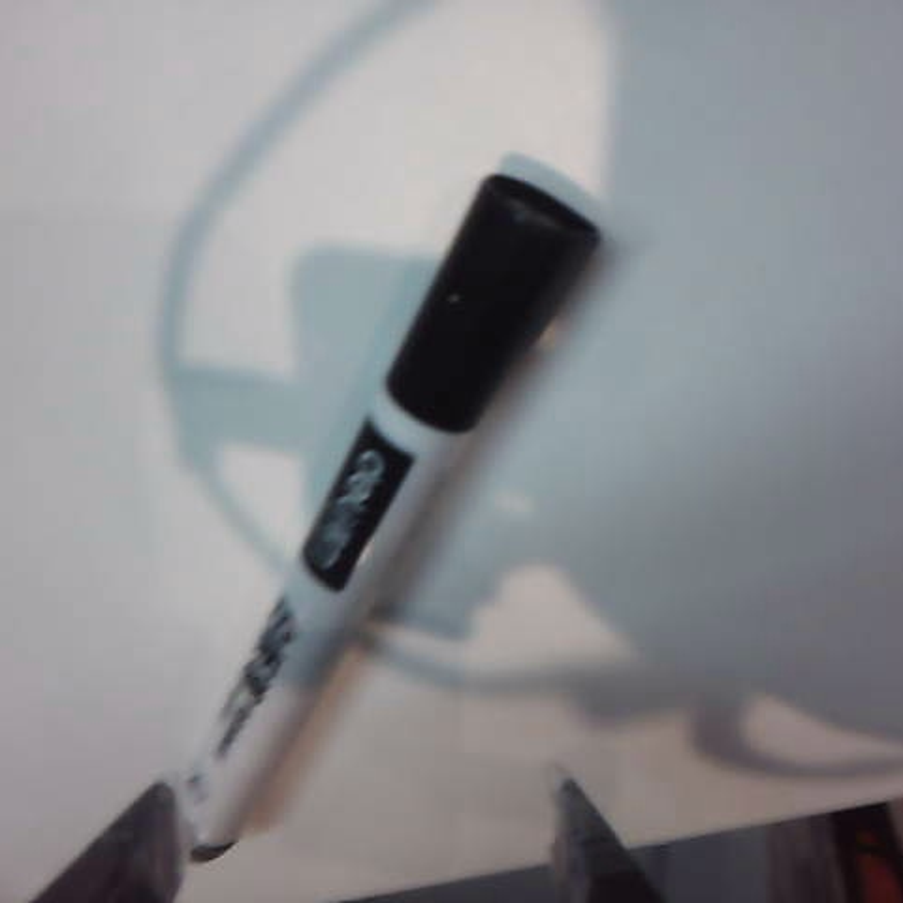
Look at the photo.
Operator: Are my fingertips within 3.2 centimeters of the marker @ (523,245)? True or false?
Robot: False.
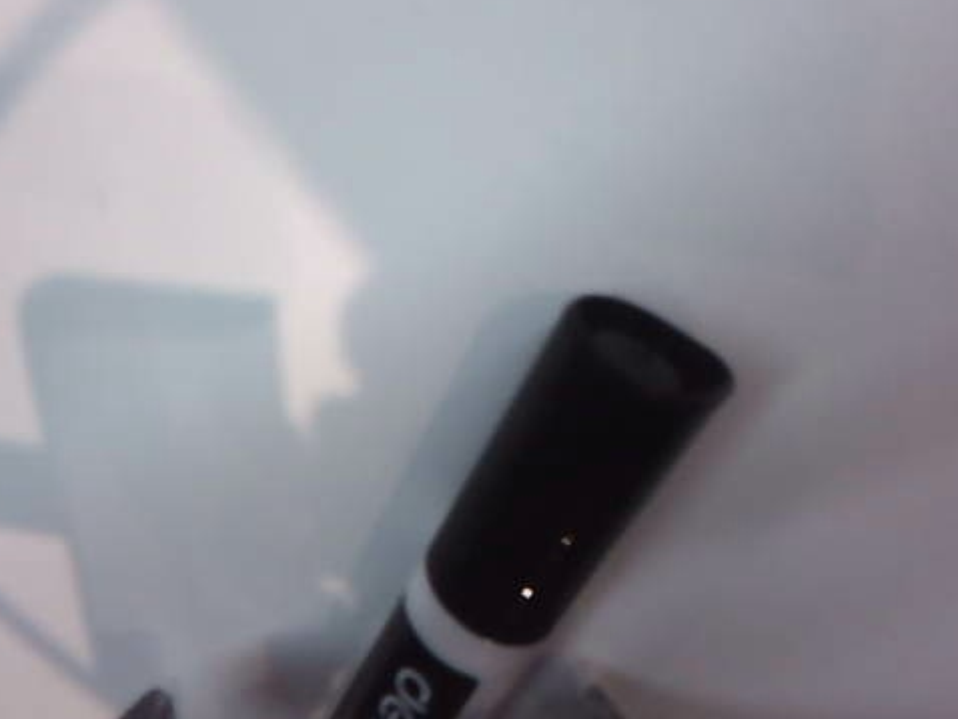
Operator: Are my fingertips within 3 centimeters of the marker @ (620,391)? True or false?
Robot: False.
